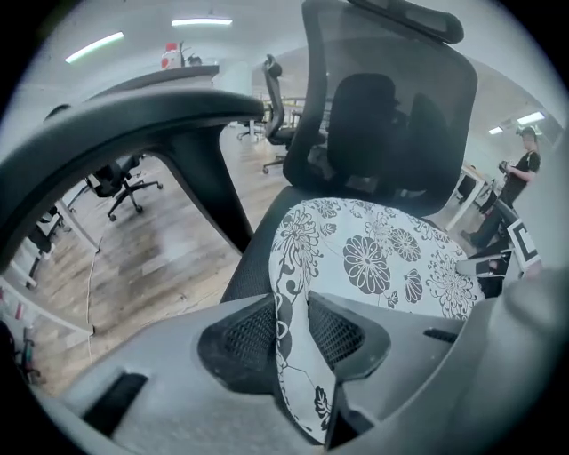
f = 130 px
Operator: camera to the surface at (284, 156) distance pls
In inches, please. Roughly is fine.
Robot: The depth is 61 inches.
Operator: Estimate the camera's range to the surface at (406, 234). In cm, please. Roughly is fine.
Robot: The camera is 22 centimeters from the surface at (406, 234).
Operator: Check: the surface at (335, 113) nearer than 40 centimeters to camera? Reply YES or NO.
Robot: YES
